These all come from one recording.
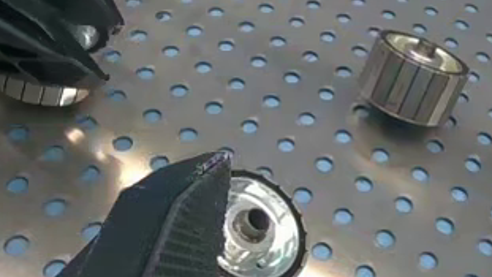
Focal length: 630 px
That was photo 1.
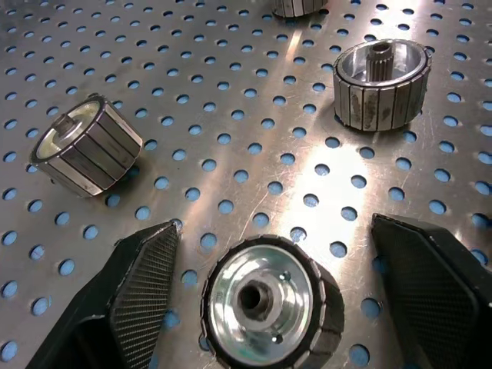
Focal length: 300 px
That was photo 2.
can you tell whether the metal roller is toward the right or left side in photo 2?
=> left
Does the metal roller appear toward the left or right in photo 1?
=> right
